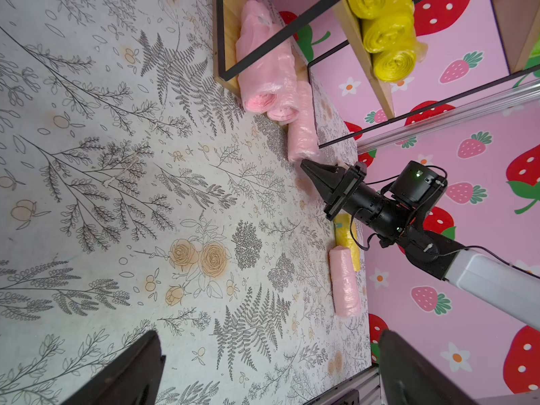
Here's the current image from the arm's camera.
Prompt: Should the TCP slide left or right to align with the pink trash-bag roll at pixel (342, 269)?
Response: Right.

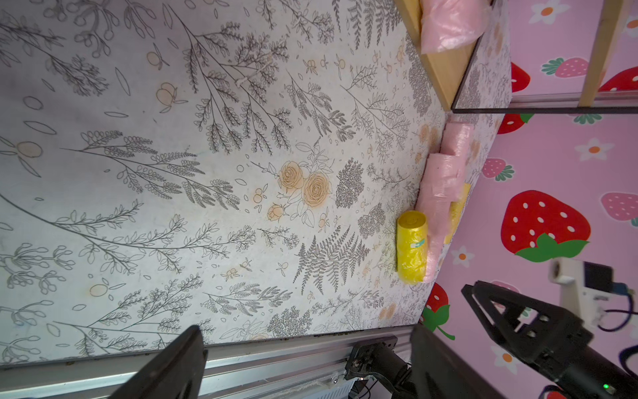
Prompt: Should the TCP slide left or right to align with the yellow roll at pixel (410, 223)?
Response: Right.

